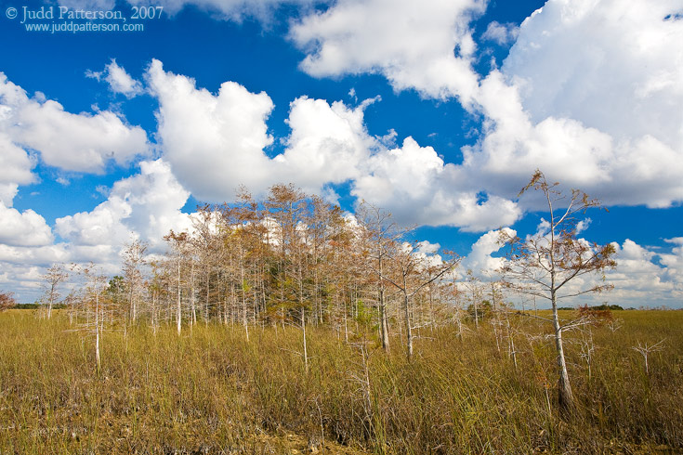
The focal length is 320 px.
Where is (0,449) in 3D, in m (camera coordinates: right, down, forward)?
(-6.29, 4.11, 5.95)

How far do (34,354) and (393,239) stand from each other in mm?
14889

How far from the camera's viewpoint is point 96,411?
8.32 m

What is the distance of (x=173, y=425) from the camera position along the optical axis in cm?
726

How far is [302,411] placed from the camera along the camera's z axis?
26.6ft

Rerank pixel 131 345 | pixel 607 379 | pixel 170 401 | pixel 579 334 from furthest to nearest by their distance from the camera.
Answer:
pixel 579 334 > pixel 131 345 > pixel 607 379 > pixel 170 401

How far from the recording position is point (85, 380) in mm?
10023

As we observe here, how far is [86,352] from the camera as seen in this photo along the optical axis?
13.2m

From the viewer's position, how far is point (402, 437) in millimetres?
6402

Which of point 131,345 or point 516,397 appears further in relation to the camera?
point 131,345

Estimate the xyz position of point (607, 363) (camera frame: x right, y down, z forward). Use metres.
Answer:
(9.48, 4.86, 11.49)

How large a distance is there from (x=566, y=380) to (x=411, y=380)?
3946 millimetres

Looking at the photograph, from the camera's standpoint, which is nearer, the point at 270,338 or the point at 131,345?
the point at 131,345

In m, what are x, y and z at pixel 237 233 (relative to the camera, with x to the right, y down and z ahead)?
(-9.71, 0.56, 30.05)

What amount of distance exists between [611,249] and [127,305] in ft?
111

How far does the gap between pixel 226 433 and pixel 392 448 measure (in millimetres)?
3582

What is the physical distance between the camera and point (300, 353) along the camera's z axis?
1333 centimetres

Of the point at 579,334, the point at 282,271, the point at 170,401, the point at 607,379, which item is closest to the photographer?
the point at 170,401

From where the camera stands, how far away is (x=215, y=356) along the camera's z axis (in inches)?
530

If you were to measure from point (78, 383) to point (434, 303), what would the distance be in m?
23.8

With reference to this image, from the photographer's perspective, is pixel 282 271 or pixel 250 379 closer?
pixel 250 379

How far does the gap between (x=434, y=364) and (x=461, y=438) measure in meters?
4.46

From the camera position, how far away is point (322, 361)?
12234mm
